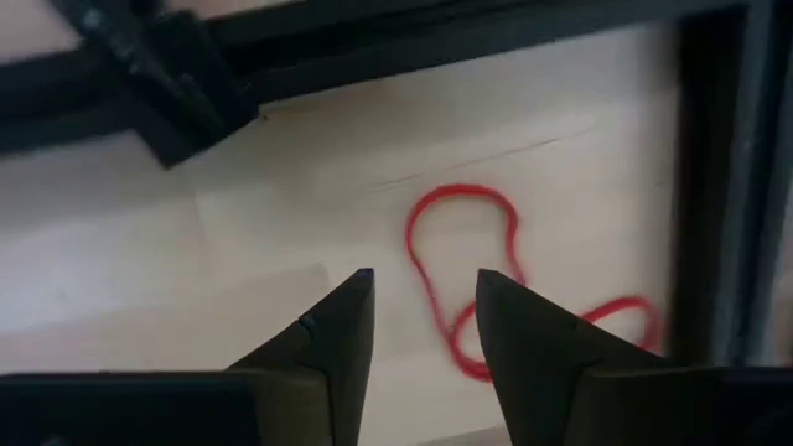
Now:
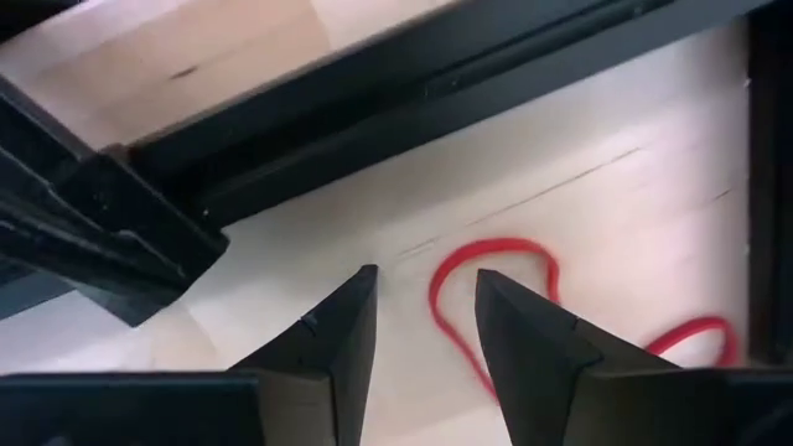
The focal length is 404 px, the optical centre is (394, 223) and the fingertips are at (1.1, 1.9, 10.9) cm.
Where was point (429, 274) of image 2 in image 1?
[408, 208]
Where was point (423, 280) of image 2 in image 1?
[402, 213]
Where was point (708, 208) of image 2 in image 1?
[643, 195]
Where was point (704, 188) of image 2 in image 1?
[640, 177]
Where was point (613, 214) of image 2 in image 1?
[567, 184]
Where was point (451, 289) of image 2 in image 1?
[424, 225]
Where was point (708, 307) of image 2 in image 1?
[637, 286]
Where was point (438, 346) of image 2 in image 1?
[406, 278]
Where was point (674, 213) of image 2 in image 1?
[616, 193]
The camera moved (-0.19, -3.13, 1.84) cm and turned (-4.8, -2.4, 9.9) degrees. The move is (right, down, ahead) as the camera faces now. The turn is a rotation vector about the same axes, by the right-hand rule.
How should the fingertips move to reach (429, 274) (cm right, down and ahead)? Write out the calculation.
Same point in image 1: (408, 208)
Lens distortion: small
With the camera's turn undone = (408, 208) rotated by (4.8, 2.4, -9.9) degrees = (419, 170)
Disparity in y = 170 - 274 = -104 px
Pixels from centre = 170 - 223 = -53 px
Depth = (focal length × move down - pixels from centre × move ahead) / disparity = (404 × (-3.13) - (-53) × 1.84) / (-104) = (-1264.52 - (-97.52)) / (-104) = -1167 / (-104) = 11.2 cm
Right of the camera = (x - centre x) × depth / focal length = (429 - 394) × 11.2 / 404 = 1.0 cm
Down from the camera = (y - centre y) × depth / focal length = (274 - 223) × 11.2 / 404 = 1.4 cm
From the fingertips = (right, down, depth) - fingertips = (1.0, 1.4, 11.2) - (1.1, 1.9, 10.9) = (-0.1, -0.5, 0.3) cm
Would closing now pinch that exact spot? yes
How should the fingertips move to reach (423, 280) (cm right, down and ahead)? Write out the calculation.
Same point in image 1: (402, 213)
Lens distortion: small
With the camera's turn undone = (402, 213) rotated by (4.8, 2.4, -9.9) degrees = (414, 176)
Disparity in y = 176 - 280 = -104 px
Pixels from centre = 176 - 223 = -47 px
Depth = (focal length × move down - pixels from centre × move ahead) / disparity = (404 × (-3.13) - (-47) × 1.84) / (-104) = (-1264.52 - (-86.48)) / (-104) = -1178.04 / (-104) = 11.3 cm
Right of the camera = (x - centre x) × depth / focal length = (423 - 394) × 11.3 / 404 = 0.8 cm
Down from the camera = (y - centre y) × depth / focal length = (280 - 223) × 11.3 / 404 = 1.6 cm
From the fingertips = (right, down, depth) - fingertips = (0.8, 1.6, 11.3) - (1.1, 1.9, 10.9) = (-0.3, -0.3, 0.4) cm
Would closing now pinch that exact spot? yes
